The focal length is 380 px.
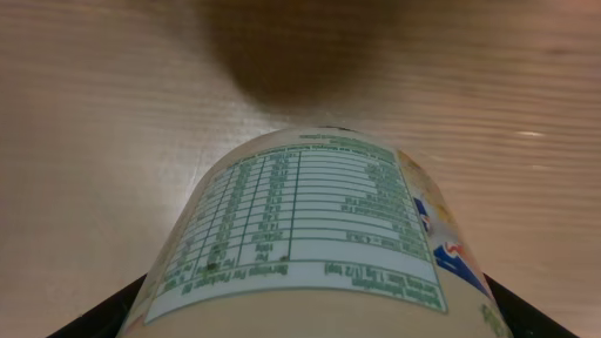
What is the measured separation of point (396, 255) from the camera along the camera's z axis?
62mm

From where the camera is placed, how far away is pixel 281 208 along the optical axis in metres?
0.069

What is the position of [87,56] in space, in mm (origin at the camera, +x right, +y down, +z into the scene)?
(-78, -41, 139)

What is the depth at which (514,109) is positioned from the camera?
0.519 ft

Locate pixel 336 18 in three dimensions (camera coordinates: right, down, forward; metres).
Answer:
(0.013, -0.056, 0.139)

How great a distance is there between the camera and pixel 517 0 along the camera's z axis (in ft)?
0.459

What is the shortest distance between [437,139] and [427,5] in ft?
0.179

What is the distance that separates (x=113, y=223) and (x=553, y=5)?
0.201 meters

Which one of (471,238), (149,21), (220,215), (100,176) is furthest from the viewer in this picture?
(471,238)

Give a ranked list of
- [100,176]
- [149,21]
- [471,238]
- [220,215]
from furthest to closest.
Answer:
[471,238] > [100,176] > [149,21] > [220,215]

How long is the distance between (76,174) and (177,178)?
40mm

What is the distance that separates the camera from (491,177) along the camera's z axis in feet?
0.561

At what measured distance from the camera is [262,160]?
0.276 ft

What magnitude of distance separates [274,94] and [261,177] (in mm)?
77

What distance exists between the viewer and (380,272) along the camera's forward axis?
0.059 m

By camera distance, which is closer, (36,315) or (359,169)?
(359,169)

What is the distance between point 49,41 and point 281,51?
83mm

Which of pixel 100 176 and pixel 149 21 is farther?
pixel 100 176

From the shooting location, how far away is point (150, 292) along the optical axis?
2.69 inches

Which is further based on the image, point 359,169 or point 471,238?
point 471,238

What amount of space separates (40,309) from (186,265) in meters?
0.164

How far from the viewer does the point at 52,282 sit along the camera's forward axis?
0.584ft

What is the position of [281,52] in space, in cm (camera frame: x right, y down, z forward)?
(-0.7, -4.4, 14.3)
